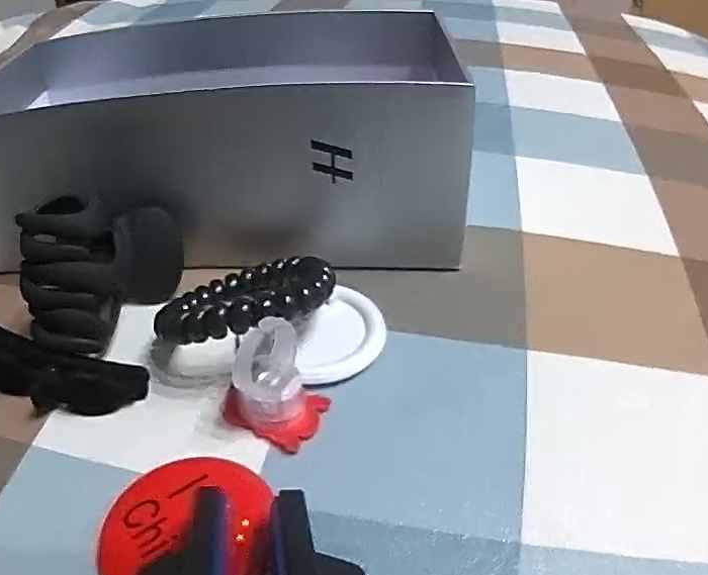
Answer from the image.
depth order the surface at x=327, y=384 vs the surface at x=623, y=294 - farther: surface at x=623, y=294
true distance the surface at x=623, y=294 to the surface at x=392, y=342 (centimeters): 8.3
farther from lens, the surface at x=397, y=395 or the surface at x=534, y=93: surface at x=534, y=93
the surface at x=392, y=342 vs the surface at x=7, y=477 farther: surface at x=392, y=342
the surface at x=450, y=217 depth (from camera) (centimeters): 19.1
the surface at x=7, y=477 to the surface at x=327, y=384 dist (centimeters): 9.0
